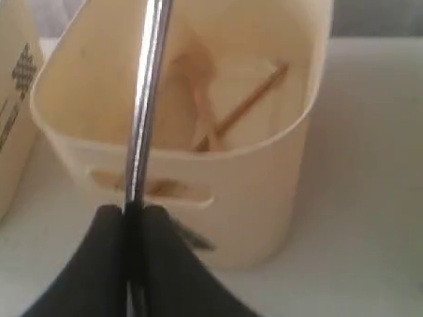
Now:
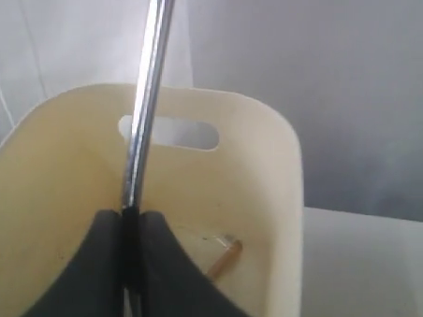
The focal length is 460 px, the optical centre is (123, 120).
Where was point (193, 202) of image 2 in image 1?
[247, 34]
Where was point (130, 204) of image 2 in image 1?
on the gripper
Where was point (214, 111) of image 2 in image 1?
out of view
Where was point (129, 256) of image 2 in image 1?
on the gripper
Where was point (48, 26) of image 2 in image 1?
out of view
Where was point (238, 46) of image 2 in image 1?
out of view
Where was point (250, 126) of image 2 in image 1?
out of view
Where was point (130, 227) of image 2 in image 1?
on the gripper
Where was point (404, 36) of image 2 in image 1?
out of view
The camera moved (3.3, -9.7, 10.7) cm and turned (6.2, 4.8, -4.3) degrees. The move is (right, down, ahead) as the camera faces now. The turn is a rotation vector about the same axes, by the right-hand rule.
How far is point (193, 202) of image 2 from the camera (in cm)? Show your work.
Same point in image 1: (247, 34)
Lens distortion: small
With the camera's turn undone = (247, 34) rotated by (-6.2, -4.8, 4.3) degrees = (209, 94)
Disparity in y = 94 - 202 = -108 px
Pixels from centre = 94 - 120 = -26 px
Depth = (focal length * move down - pixels from centre * move ahead) / disparity = (460 * (-9.7) - (-26) * 10.7) / (-108) = (-4462 - (-278.2)) / (-108) = -4183.8 / (-108) = 38.7 cm
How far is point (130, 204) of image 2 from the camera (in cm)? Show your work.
Same point in image 1: it moves with the camera, so can't triangulate
Depth by eye: about 10.5 cm
